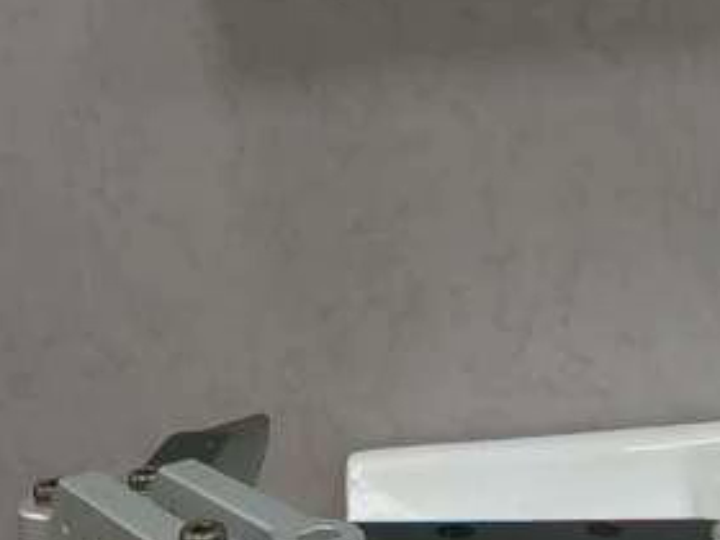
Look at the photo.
Query: How far from the camera would you say the point at column 687, row 37 is?
Result: 58.5 centimetres
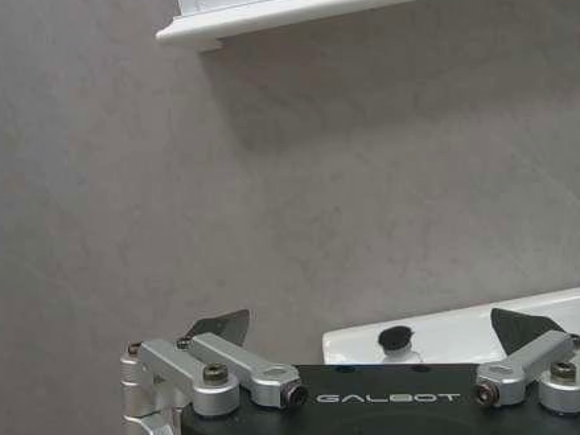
Query: How far from the camera would you say the point at column 163, row 205 is?
Result: 65.2 centimetres
